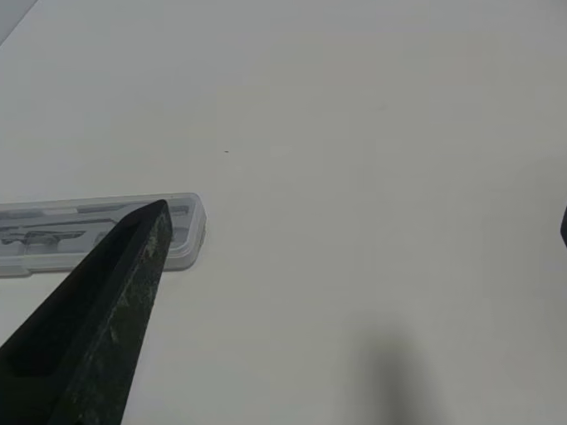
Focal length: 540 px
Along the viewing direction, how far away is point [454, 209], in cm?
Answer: 24.2
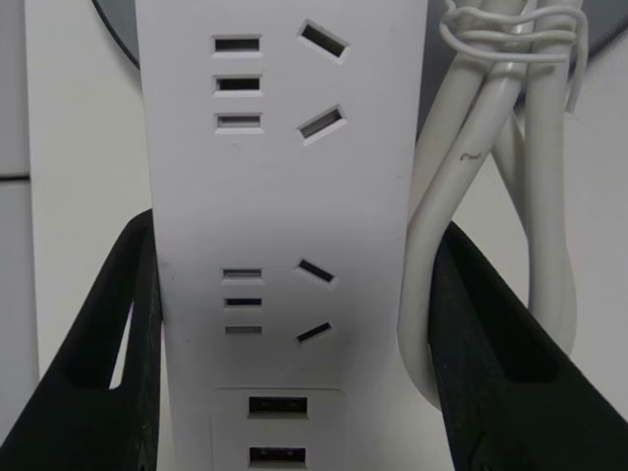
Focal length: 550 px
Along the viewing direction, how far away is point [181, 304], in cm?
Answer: 10.4
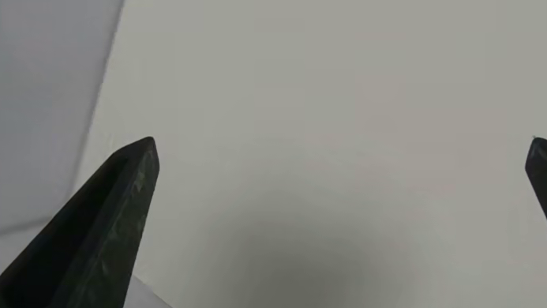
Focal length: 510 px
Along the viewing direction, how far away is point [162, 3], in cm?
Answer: 47.1
